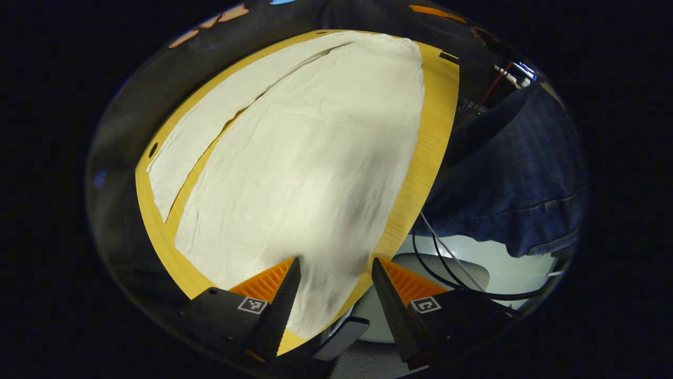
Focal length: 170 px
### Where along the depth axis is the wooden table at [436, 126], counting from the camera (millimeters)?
171 millimeters

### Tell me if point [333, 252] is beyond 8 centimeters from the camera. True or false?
True

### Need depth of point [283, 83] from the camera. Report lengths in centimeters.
21 centimeters

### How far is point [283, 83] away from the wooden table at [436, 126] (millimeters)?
243 millimeters

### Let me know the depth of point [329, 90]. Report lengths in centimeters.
20 centimeters

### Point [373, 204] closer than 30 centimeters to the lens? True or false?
True

